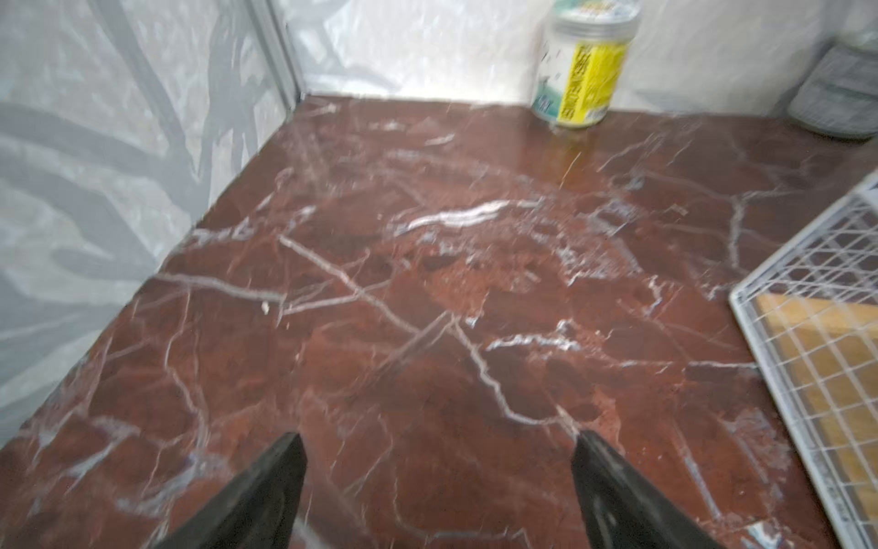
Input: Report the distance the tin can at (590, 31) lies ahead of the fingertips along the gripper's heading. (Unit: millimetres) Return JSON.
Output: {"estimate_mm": 268}
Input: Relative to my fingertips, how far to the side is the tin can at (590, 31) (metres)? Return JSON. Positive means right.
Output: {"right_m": 0.135}
